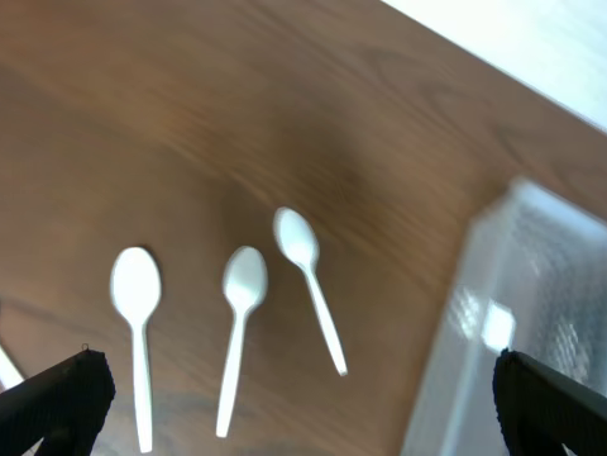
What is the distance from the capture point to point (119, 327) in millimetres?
353

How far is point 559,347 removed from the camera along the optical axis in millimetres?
445

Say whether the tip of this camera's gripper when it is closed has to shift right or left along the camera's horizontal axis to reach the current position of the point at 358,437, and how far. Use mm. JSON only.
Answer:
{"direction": "right", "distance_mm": 52}

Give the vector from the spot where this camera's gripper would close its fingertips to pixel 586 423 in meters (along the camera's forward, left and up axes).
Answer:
(-0.029, -0.048, 0.002)

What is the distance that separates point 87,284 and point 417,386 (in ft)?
1.057

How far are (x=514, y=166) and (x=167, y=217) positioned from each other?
16.55 inches

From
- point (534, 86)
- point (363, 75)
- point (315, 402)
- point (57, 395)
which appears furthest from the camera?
point (534, 86)

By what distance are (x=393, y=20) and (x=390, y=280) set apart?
1.154 feet

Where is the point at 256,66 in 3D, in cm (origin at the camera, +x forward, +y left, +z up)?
(47.2, 5.5, 18.6)

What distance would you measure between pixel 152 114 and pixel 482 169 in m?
0.387

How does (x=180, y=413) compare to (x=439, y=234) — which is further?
(x=439, y=234)

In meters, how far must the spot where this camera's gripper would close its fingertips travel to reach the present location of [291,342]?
0.298

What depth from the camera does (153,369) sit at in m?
0.349

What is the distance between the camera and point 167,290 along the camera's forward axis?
1.221ft

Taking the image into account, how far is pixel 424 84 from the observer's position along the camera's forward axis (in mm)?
524

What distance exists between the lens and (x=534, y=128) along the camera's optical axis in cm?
54.7

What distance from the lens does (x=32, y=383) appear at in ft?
0.240

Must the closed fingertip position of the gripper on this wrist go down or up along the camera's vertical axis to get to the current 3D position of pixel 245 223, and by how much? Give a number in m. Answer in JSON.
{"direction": "up", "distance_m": 0.038}

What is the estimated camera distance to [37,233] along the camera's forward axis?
1.181 ft

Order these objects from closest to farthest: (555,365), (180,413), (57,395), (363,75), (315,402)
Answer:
(57,395) → (180,413) → (315,402) → (555,365) → (363,75)

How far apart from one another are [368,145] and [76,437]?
43.4cm

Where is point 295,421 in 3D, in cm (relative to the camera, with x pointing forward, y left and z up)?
(36.4, 0.7, -17.1)

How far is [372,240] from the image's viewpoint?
438 millimetres

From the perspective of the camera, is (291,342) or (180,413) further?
(291,342)

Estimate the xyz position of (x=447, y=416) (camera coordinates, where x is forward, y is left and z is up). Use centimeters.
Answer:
(36.4, -12.7, -16.7)

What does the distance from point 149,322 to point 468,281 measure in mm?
324

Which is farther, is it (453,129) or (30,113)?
(453,129)
